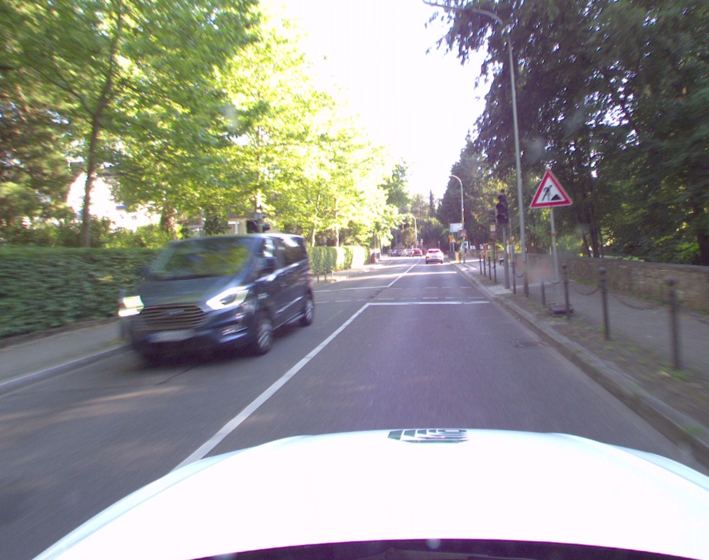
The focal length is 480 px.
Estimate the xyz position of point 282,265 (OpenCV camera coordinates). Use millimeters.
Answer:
(-1169, -276, 8630)

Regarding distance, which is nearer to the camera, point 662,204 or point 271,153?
point 662,204

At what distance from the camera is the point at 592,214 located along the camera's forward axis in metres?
20.8

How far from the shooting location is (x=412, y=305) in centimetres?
1341

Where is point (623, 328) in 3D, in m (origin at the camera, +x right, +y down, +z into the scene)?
(4.41, 0.79, 7.38)

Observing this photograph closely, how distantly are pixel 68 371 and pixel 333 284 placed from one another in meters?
17.6

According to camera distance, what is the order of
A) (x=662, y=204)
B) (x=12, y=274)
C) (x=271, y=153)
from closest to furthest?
1. (x=12, y=274)
2. (x=662, y=204)
3. (x=271, y=153)

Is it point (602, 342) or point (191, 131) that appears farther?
point (191, 131)

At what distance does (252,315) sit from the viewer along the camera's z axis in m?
7.78

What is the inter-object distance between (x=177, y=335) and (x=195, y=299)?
618 millimetres

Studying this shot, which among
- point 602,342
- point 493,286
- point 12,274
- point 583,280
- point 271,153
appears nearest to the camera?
point 602,342

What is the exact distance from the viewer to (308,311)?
1104 cm

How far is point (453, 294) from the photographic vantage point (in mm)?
16108

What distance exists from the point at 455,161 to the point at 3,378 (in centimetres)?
7179

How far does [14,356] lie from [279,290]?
4399 millimetres

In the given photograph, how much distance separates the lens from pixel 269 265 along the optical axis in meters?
8.55

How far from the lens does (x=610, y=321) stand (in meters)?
8.15

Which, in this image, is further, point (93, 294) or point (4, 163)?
point (4, 163)

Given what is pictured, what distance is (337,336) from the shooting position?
9.13m

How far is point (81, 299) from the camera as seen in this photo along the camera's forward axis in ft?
40.4

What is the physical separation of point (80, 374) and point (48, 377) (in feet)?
1.21

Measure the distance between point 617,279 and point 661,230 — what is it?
114 inches

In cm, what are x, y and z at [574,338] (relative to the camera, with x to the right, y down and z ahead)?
(344, 90, 713)
